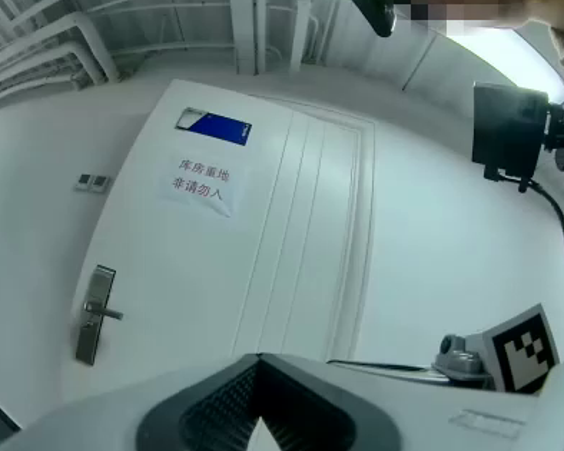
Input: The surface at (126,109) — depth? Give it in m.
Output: 0.961 m.
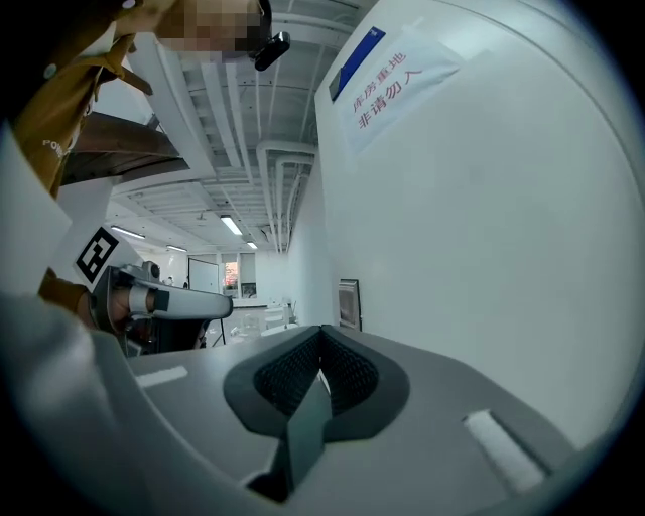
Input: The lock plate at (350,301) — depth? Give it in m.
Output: 0.358 m.
